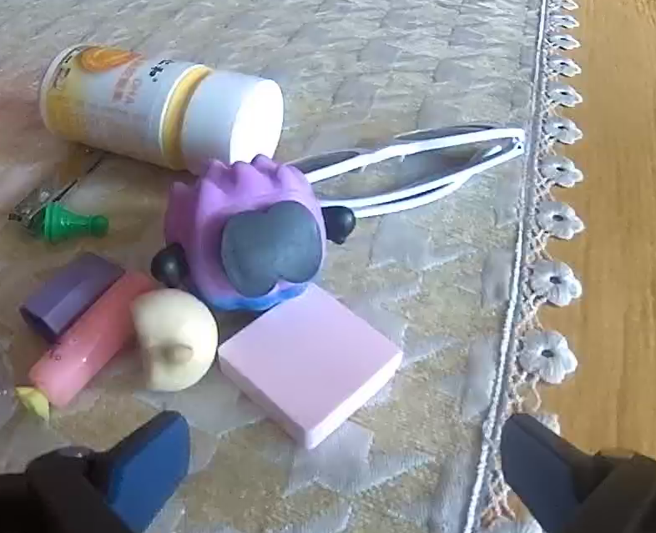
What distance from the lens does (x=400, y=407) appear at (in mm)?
188

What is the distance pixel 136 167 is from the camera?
0.263 meters

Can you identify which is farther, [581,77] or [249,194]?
[581,77]

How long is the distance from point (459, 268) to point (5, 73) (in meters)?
0.287

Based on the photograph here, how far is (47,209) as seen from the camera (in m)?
0.222

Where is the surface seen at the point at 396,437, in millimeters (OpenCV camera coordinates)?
(20, 51, 181)

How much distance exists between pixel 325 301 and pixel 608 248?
4.83 inches

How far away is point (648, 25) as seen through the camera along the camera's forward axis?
390 millimetres

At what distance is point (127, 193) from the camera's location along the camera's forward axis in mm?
252

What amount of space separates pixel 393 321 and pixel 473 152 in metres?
0.101

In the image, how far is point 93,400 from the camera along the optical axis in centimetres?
18.6

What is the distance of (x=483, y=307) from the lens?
0.215 m

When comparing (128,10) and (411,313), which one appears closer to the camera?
(411,313)

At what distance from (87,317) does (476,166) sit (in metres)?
0.163

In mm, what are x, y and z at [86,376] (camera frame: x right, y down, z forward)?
(-76, 34, 183)

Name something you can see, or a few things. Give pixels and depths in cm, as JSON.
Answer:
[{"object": "pink block", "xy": [309, 364], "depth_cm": 18.4}]

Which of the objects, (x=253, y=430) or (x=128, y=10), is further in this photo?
(x=128, y=10)

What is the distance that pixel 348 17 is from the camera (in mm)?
364
